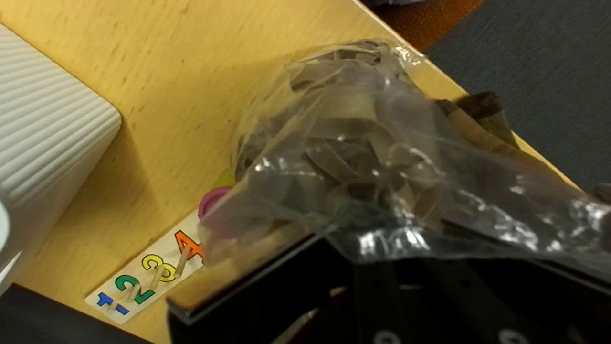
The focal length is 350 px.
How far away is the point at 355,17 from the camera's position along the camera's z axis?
0.282 m

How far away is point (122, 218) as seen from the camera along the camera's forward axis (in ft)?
1.201

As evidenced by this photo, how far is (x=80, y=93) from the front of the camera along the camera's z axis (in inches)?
11.37

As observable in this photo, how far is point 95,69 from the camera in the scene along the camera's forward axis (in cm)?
30.2

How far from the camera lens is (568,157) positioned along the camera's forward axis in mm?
1171

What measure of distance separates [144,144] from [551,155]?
1284 mm

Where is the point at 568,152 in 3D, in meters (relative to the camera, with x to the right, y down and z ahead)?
(0.872, -0.066, 1.162)

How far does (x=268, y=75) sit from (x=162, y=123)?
4.25 inches

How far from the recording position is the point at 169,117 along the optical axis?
0.319 meters

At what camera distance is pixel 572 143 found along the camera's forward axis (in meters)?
1.149

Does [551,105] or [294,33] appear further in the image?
[551,105]

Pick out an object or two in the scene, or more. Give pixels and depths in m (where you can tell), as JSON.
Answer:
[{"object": "crinkled film", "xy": [387, 239]}, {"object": "number board", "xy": [147, 277], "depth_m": 0.389}]

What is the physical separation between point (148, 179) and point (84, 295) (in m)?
0.181

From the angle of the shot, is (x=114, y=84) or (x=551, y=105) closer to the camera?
(x=114, y=84)

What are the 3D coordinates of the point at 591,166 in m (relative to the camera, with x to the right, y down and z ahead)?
(0.966, -0.019, 1.183)

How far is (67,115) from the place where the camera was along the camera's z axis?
25.7cm

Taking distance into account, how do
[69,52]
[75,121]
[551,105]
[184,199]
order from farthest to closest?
[551,105], [184,199], [69,52], [75,121]

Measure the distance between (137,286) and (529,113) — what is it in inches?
46.85
